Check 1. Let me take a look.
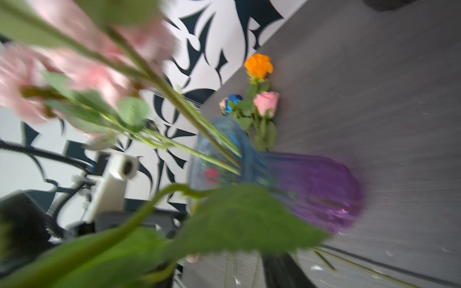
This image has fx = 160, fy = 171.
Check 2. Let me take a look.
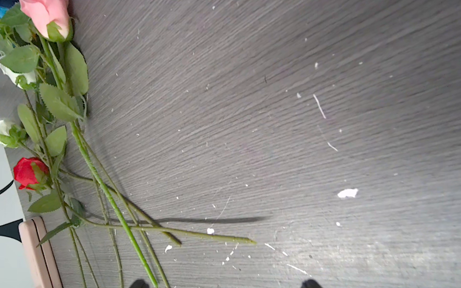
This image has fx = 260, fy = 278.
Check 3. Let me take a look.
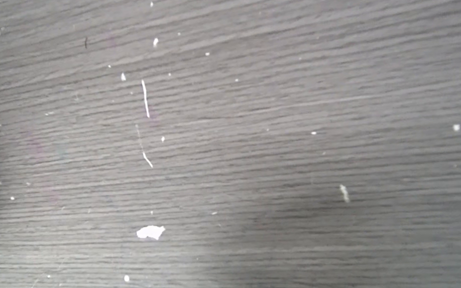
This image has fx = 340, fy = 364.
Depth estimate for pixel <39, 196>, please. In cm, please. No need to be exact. 16
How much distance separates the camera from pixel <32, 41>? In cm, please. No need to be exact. 17
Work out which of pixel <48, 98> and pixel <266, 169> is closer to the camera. pixel <266, 169>
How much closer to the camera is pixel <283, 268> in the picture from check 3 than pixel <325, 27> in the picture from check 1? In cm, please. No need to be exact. 20
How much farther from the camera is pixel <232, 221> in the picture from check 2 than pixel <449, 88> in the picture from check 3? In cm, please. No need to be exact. 11
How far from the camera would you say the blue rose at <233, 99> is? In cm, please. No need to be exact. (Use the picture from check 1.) 48
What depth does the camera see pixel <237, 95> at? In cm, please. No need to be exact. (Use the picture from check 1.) 48
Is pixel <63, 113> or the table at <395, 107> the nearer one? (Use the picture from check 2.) table at <395, 107>
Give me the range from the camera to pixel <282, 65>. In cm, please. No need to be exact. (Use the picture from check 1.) 41
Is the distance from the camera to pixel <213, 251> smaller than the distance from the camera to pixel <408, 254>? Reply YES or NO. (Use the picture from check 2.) NO
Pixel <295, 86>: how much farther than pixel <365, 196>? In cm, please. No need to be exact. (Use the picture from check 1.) 14
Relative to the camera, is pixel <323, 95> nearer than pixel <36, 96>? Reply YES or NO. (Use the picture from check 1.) NO
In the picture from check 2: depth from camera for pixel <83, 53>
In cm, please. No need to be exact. 34
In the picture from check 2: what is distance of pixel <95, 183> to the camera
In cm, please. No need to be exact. 36
